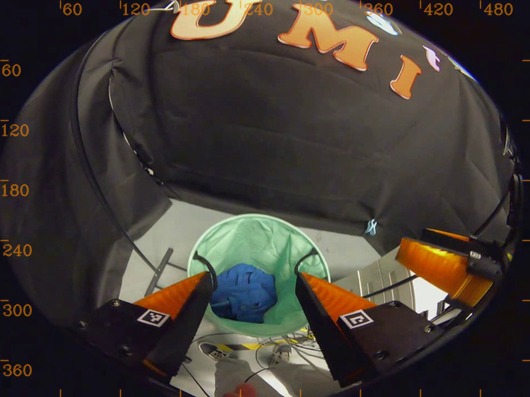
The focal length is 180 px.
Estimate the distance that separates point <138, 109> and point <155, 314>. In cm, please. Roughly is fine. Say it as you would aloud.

eighty-eight centimetres

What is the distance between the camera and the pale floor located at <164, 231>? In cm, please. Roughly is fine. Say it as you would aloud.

eighty-seven centimetres

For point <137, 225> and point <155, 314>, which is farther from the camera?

point <137, 225>

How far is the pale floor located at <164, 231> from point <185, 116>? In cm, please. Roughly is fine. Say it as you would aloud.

seventy centimetres

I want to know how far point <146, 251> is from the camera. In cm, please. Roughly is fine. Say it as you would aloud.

seventy-four centimetres

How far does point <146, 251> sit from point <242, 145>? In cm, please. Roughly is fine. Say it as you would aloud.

seventy-nine centimetres

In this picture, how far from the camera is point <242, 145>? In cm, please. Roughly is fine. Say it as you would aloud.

seventy-four centimetres

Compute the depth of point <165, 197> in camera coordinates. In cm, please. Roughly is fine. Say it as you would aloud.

ninety-five centimetres

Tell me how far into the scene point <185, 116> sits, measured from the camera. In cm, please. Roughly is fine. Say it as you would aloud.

sixty-one centimetres

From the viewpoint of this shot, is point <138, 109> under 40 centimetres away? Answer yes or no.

no

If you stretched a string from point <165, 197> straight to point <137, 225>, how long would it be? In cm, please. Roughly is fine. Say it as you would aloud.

twenty-six centimetres

